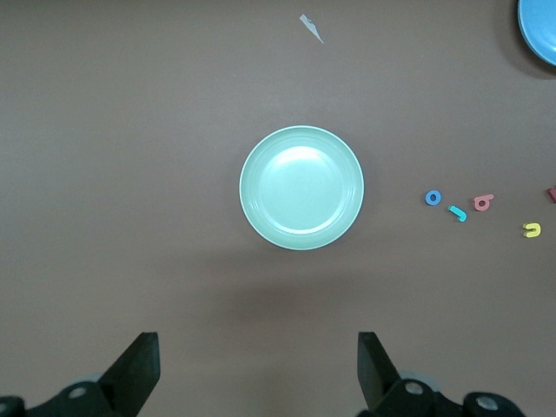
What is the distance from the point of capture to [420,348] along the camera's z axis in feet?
1.940

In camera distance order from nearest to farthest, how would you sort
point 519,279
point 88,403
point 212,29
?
point 88,403
point 212,29
point 519,279

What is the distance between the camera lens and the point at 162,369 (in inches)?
23.58

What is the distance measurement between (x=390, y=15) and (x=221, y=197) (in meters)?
0.396

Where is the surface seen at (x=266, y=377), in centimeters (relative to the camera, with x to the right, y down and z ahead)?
(-2.6, 29.6, 60.0)

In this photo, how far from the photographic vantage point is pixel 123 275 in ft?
1.899

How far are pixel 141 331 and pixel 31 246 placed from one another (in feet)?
0.779

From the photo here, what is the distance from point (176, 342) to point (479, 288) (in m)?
0.538

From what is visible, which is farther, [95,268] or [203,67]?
[95,268]

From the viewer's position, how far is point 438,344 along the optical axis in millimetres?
590

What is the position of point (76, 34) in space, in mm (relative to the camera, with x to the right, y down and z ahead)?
(-326, -284, 531)

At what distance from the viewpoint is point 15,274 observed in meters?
0.580

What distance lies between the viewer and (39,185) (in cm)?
56.1

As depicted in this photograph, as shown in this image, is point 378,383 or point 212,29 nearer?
point 378,383

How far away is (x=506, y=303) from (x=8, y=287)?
87.0cm

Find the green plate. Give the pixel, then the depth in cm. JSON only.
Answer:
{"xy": [301, 188], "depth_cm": 55.6}

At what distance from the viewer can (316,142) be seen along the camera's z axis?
0.543 metres

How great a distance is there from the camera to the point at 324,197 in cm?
55.7
